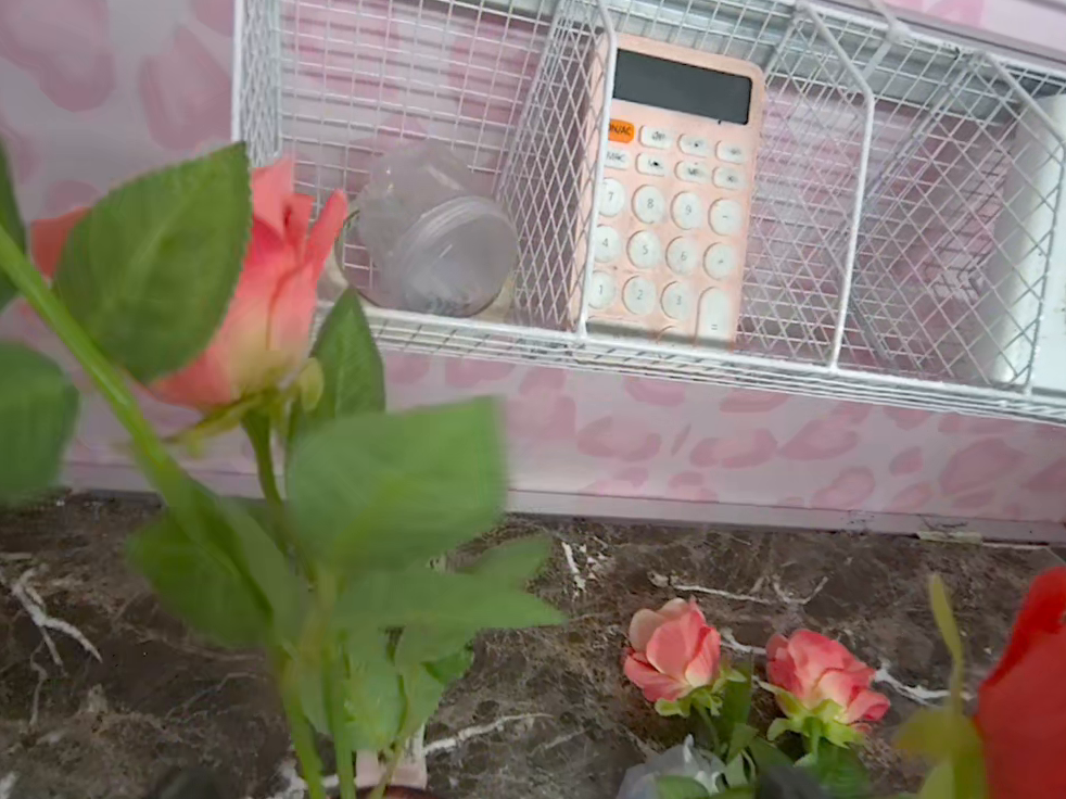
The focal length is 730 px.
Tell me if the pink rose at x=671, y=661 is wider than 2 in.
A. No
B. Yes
B
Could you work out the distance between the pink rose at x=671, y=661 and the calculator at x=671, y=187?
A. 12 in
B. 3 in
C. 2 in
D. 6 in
A
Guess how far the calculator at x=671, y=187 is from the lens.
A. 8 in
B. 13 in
B
